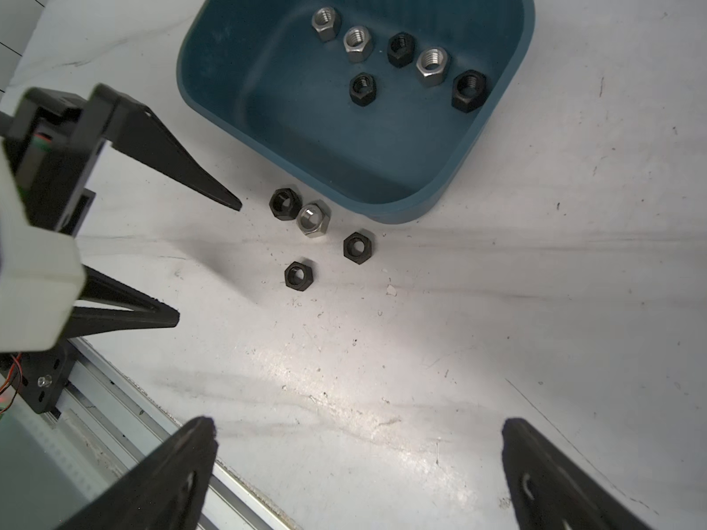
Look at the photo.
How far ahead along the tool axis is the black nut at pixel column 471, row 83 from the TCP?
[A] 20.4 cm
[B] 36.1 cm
A
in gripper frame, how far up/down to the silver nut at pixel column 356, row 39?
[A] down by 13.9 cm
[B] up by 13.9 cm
B
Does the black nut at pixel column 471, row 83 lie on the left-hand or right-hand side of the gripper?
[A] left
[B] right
B
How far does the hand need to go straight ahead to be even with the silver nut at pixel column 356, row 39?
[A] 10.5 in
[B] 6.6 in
A
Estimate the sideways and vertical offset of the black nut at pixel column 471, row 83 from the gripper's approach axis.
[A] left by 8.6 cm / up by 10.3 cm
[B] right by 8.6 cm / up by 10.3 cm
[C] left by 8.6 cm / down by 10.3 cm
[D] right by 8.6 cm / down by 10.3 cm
B
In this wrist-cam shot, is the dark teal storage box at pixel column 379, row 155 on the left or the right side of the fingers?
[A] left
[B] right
B
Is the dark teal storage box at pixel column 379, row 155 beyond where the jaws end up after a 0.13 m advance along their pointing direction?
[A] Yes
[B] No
A
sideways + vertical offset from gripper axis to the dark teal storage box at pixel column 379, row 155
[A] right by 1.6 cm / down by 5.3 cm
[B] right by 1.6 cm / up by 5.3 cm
B
